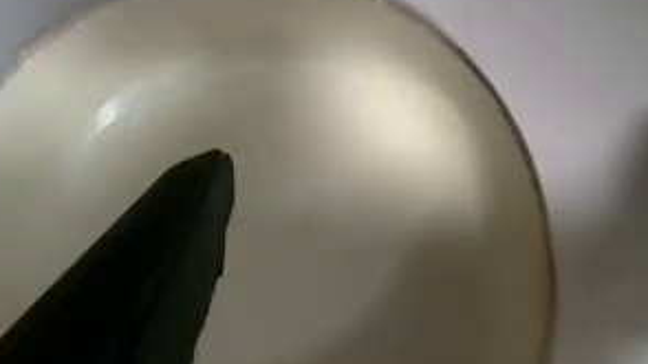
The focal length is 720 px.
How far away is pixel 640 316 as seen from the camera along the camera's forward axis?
0.136 meters

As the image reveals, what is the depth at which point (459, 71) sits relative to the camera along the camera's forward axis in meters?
0.153

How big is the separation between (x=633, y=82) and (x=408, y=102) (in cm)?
4.9

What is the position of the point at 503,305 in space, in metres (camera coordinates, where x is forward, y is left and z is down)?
(0.149, -0.038, 0.026)

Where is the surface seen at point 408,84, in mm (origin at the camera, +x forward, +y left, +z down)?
(159, -19, -21)

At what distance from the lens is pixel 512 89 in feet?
0.506

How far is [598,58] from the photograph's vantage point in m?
0.149

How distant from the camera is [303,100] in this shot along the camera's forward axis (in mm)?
167

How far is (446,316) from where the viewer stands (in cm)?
15.3

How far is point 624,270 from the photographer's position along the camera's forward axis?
0.139 meters

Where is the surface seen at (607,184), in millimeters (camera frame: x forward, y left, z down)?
(143, -59, 1)

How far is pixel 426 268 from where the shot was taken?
0.156m

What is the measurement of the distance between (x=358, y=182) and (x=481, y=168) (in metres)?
0.028

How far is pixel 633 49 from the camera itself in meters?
0.146
